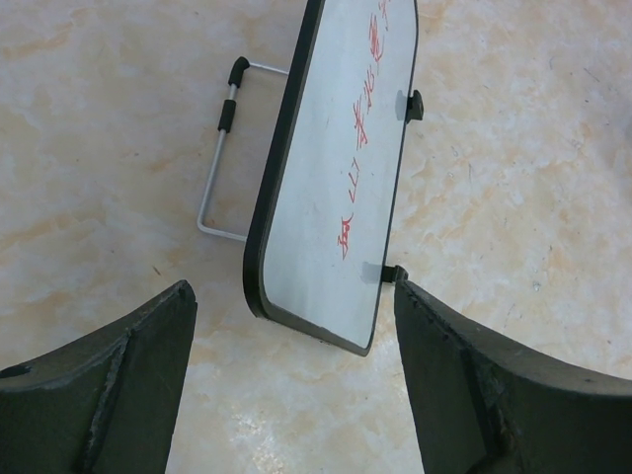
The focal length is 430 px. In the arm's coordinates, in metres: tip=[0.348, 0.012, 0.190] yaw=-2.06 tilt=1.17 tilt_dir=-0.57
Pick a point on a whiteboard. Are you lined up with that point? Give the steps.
Whiteboard: at (314, 252)
Spot straight below the gripper: (290, 296)
Gap right in the image ≈ 0.013 m
Gap up in the image ≈ 0.022 m
Image right, in the arm's axes = (cos(yaw), sin(yaw)) = (cos(-2.06), sin(-2.06)) = (-0.470, -0.883)
Image up, in the arm's axes = (-sin(yaw), cos(yaw)) = (0.883, -0.470)
Move = gap right · image right + gap up · image up = 0.013 · (-0.470, -0.883) + 0.022 · (0.883, -0.470) = (0.013, -0.022) m
Target = tip + move = (0.348, 0.012) + (0.013, -0.022) = (0.361, -0.010) m
Length of the move = √(0.013² + (-0.022)²) = 0.026 m
Lined up (within 0.02 m)? 0.026 ≥ 0.02, so no
